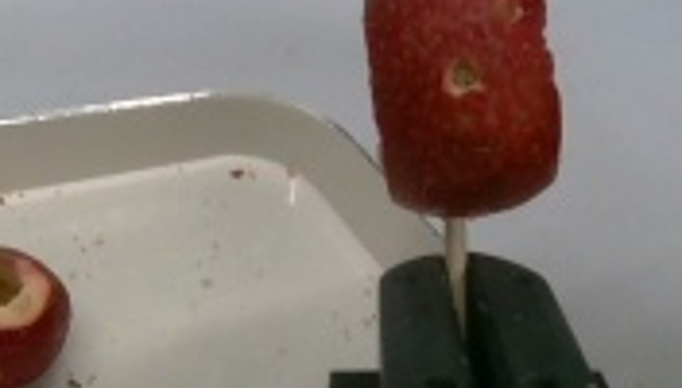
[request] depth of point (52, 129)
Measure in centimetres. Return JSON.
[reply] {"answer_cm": 21}
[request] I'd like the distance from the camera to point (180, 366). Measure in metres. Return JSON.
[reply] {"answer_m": 0.18}
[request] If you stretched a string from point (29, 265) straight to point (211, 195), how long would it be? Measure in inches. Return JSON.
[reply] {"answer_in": 3}
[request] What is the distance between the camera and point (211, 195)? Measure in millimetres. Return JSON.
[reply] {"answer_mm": 231}
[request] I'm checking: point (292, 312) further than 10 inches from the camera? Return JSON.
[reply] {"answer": false}
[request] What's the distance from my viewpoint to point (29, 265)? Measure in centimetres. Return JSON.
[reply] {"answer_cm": 17}
